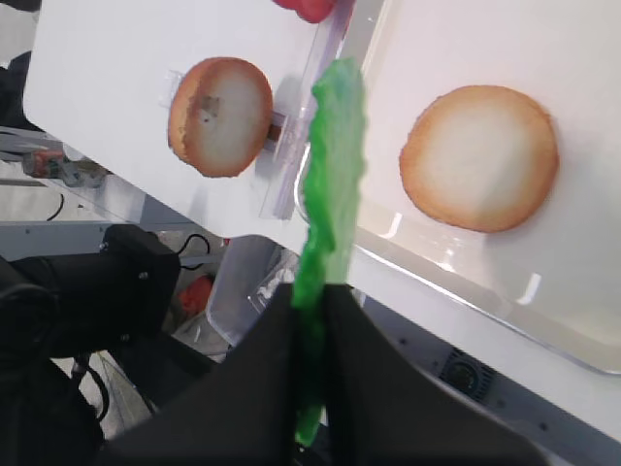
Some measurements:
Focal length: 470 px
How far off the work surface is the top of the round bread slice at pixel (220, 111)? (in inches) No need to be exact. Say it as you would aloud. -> Four inches
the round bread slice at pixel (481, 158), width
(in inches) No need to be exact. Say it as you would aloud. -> Four inches
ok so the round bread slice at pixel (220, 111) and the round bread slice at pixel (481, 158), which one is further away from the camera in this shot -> The round bread slice at pixel (220, 111)
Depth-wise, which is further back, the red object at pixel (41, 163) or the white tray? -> The red object
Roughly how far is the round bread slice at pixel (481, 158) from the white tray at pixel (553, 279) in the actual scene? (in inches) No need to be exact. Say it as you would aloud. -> Three inches
